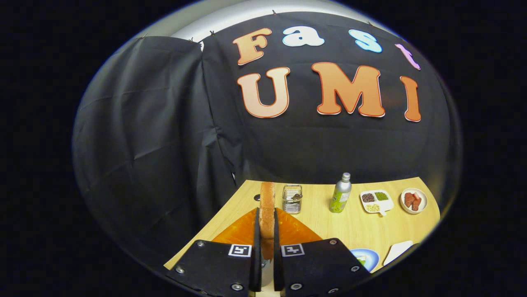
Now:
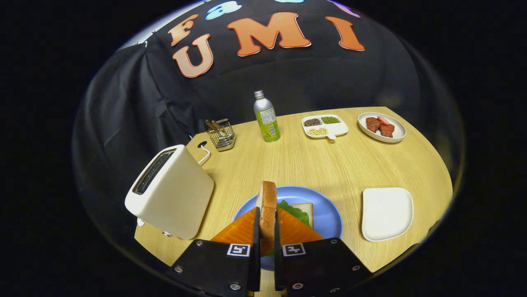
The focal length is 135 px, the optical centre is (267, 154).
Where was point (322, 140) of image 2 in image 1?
[374, 214]
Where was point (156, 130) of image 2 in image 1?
[199, 160]
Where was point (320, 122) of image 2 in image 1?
[374, 198]
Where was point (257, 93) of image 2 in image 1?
[344, 176]
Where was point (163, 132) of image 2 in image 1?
[206, 164]
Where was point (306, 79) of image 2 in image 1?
[368, 151]
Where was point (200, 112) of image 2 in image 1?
[252, 155]
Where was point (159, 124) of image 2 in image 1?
[205, 154]
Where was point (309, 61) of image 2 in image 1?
[376, 133]
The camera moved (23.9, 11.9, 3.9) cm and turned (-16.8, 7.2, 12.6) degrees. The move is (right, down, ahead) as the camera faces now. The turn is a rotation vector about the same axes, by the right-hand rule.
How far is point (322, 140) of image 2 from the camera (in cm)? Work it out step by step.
In image 1: (374, 214)
Lens distortion: too large to triangulate
Estimated depth ~ 41.9 cm
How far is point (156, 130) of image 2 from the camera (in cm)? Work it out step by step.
In image 1: (199, 160)
Lens distortion: too large to triangulate
Estimated depth ~ 69.8 cm
